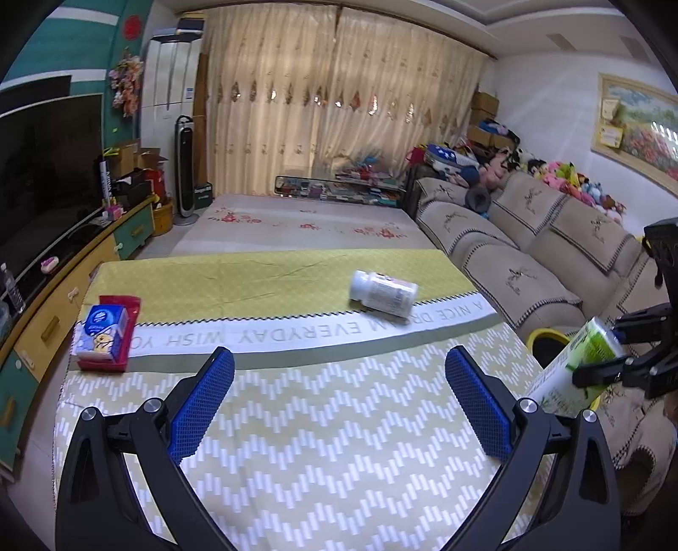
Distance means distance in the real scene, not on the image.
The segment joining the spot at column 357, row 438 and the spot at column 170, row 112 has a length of 2.62 m.
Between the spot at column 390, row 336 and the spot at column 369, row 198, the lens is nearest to the spot at column 390, row 336.
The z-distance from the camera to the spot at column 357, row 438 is 0.19 m.
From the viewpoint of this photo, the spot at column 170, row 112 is 1.59 m away.
